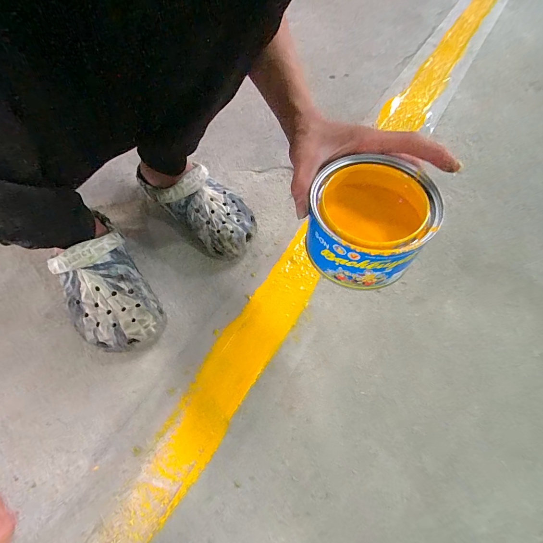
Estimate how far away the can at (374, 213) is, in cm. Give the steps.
Edges: (308, 219), (443, 219)
Actual span ≈ 12.6 cm
Apparent span = 443 - 308 = 135 px
Focal length ≈ 290 px
Depth = focal length * actual span / apparent span = 290 * 12.6 / 135 = 27.1 cm
